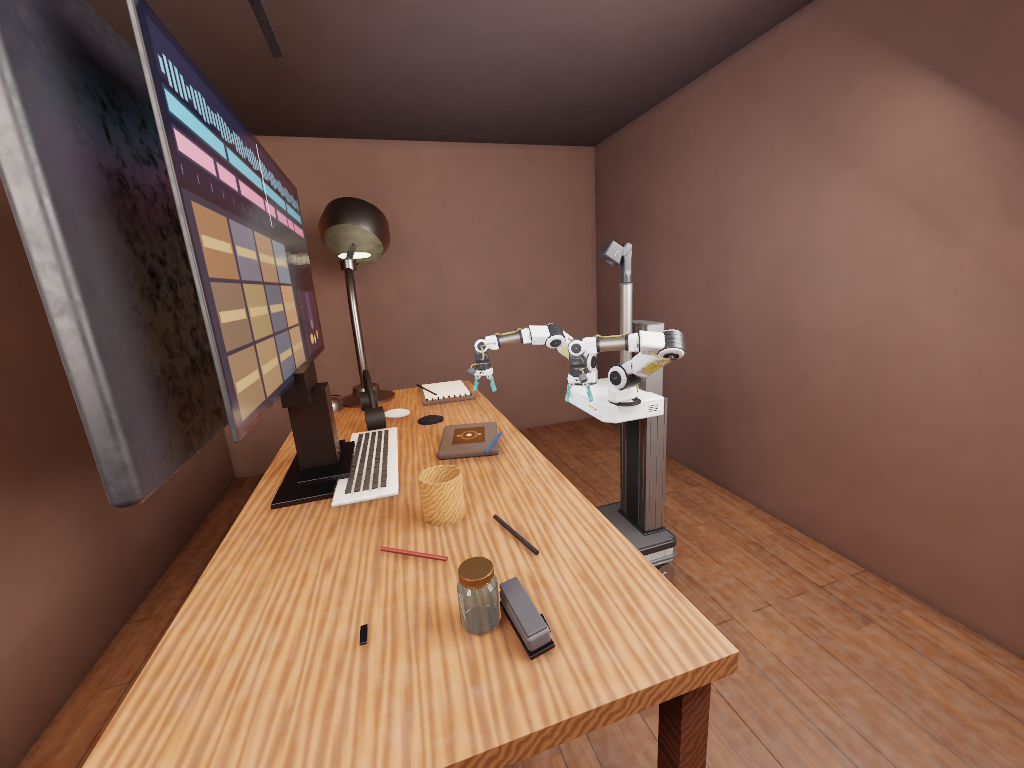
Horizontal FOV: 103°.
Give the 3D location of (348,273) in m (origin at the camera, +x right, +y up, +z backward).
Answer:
(-1.033, 0.698, -2.596)

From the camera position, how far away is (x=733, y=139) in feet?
7.752

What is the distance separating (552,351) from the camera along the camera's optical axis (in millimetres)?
4072

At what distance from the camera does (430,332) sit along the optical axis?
3.673m

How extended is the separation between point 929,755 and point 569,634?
134.0 cm

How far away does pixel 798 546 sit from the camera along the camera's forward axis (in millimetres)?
2168

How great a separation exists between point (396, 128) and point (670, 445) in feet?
10.485

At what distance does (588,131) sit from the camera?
11.024 ft

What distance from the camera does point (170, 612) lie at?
6.538 feet

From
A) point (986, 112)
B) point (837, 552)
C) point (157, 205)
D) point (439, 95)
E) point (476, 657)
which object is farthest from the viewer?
point (439, 95)

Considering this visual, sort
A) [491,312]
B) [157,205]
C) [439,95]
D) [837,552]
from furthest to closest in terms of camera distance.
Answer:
[491,312], [439,95], [837,552], [157,205]

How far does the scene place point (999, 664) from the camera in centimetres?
148.2

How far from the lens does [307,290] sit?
6.546ft

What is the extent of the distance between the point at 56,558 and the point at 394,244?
106.94 inches

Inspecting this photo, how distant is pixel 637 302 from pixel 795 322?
4.644 feet

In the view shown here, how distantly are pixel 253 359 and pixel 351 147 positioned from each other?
2840 millimetres

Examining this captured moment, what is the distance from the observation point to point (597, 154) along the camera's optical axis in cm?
373.5

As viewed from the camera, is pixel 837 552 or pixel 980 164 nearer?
pixel 980 164

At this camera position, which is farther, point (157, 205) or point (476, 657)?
point (157, 205)

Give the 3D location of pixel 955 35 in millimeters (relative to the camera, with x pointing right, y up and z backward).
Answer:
(1566, 1230, -1451)

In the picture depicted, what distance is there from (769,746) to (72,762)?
7.411 feet

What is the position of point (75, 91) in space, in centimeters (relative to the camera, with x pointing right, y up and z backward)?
(-79.4, 53.2, -74.7)

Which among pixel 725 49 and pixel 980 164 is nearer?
pixel 980 164
